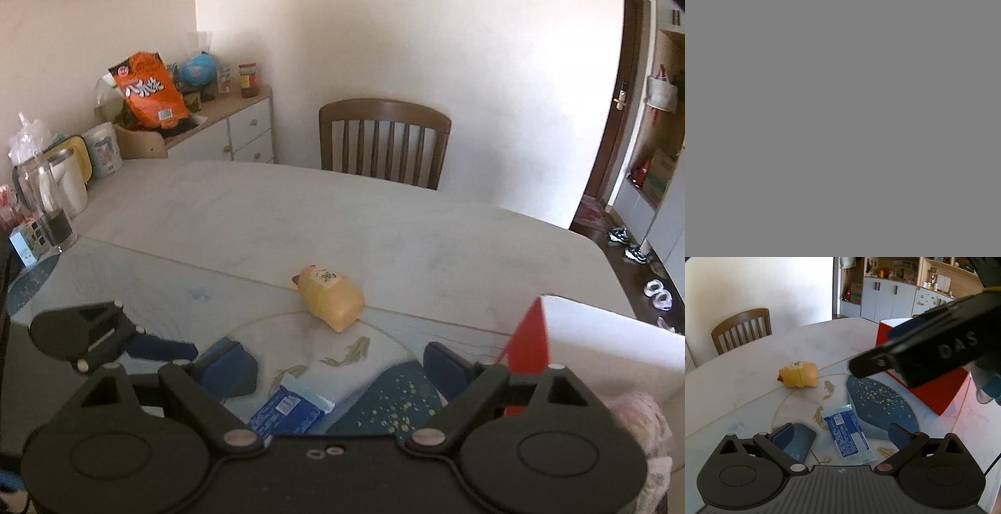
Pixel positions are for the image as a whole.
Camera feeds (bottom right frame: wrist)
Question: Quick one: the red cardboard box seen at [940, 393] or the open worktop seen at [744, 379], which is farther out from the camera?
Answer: the open worktop

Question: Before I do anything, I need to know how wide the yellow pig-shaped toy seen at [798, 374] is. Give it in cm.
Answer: 5 centimeters

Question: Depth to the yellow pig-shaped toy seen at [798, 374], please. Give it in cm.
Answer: 25 centimeters

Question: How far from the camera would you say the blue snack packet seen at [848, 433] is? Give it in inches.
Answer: 8 inches

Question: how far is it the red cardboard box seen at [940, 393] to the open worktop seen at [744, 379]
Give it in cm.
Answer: 41 centimeters

